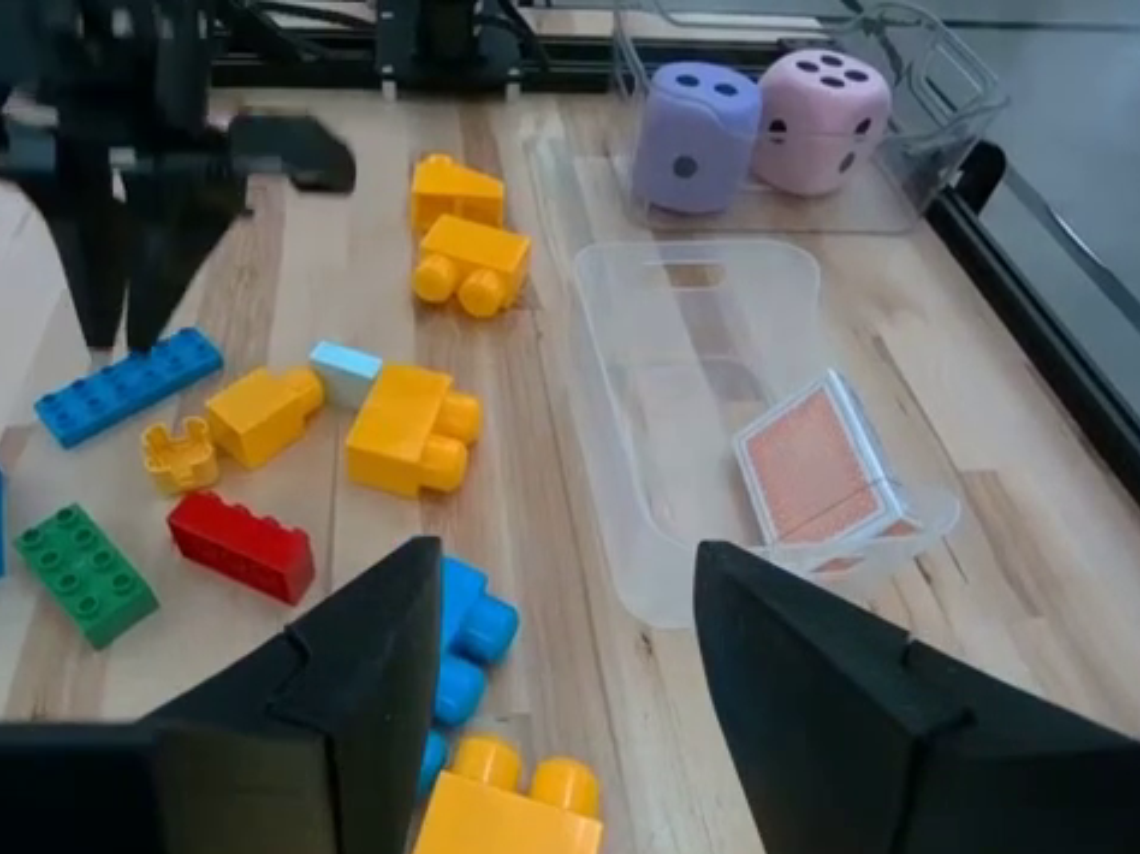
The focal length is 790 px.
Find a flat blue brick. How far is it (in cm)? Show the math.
Location: (123, 383)
Edges: (47, 427), (213, 344)
Size in pixels = sqrt((213 - 47)**2 + (427 - 344)**2) = 186 px
True size ~ 9.7 cm
Depth = focal length * true size / size in pixels = 790 * 9.7 / 186 = 41.2 cm
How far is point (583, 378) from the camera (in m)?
0.46
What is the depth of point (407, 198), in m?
0.58
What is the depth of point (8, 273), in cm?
49.7
